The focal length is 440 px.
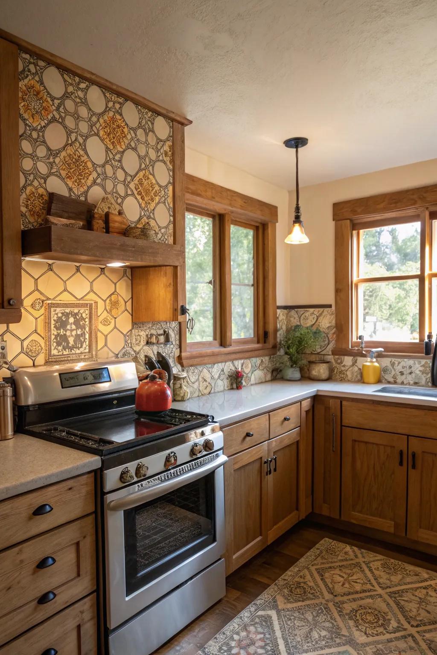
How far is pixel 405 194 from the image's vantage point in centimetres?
316

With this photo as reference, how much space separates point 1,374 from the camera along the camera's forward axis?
1.79 meters

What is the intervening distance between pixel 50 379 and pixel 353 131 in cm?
218

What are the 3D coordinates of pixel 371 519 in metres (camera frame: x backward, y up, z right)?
(-2.74, -1.20, 0.96)

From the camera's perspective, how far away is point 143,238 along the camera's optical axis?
209 cm

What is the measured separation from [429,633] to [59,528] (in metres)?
1.68

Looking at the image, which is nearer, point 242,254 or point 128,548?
point 128,548

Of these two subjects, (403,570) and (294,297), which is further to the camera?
(294,297)

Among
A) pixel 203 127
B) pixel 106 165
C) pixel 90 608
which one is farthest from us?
pixel 203 127

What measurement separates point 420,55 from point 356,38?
335 mm

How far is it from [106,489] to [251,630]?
104 cm

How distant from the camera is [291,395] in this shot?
9.02 ft

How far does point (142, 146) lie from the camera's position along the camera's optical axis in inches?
89.0

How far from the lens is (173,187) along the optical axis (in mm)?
2428

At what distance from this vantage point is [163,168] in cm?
238

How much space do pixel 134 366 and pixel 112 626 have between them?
1.10 meters

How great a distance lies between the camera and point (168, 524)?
184 cm

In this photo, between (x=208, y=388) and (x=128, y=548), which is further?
(x=208, y=388)

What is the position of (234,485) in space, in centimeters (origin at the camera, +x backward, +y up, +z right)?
(-227, -82, 9)

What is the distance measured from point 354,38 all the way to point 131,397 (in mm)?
1846

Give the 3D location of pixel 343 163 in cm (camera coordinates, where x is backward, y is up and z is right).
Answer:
(-315, 118, 90)

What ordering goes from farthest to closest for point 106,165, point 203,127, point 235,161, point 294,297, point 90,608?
point 294,297 → point 235,161 → point 203,127 → point 106,165 → point 90,608

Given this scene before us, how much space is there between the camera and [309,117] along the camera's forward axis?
7.88 ft
